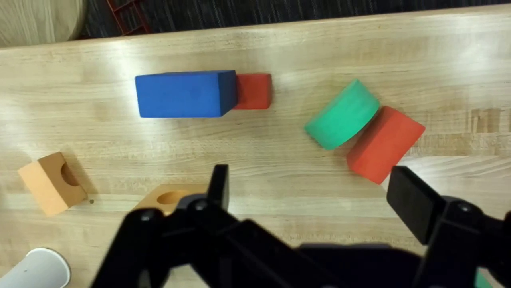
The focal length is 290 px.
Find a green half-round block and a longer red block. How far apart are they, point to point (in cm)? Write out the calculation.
Green half-round block: pixel (343, 114), depth ≈ 29.9 cm
Longer red block: pixel (254, 91), depth ≈ 31.1 cm
Offset in the image plane ≈ 9.4 cm
Depth offset = 31.1 - 29.9 = 1.2 cm
Straight-line distance = sqrt(offset in the image plane^2 + depth offset^2) = sqrt(9.4^2 + 1.2^2) = 9.5 cm
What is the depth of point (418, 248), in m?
0.37
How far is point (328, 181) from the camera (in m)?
0.36
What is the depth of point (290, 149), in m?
0.36
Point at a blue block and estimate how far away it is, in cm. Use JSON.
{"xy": [179, 96], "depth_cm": 24.5}
